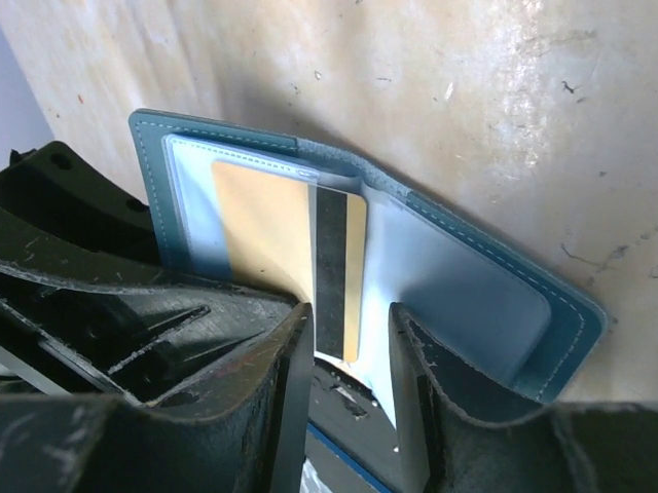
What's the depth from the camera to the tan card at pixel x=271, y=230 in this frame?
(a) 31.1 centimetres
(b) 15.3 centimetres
b
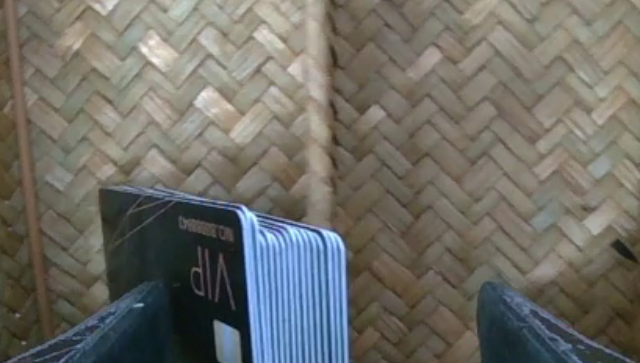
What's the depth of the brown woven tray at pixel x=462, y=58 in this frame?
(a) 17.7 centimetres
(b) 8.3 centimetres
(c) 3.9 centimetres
a
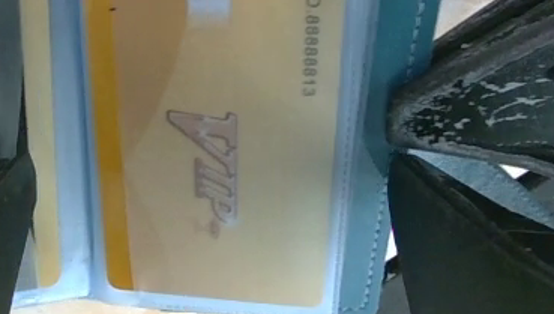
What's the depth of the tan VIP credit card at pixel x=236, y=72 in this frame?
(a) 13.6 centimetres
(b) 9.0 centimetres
a
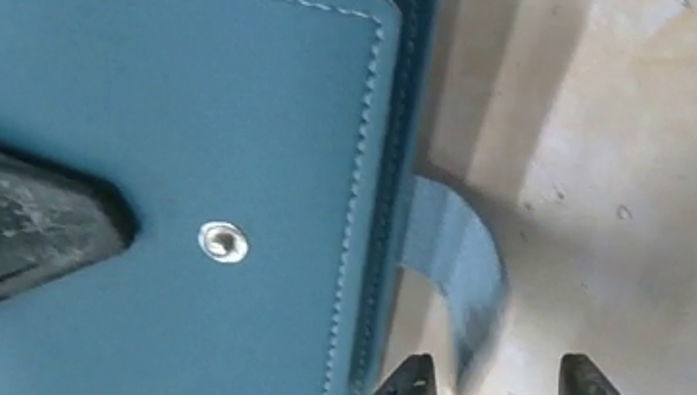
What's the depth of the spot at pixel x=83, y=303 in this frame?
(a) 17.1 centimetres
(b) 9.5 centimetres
a
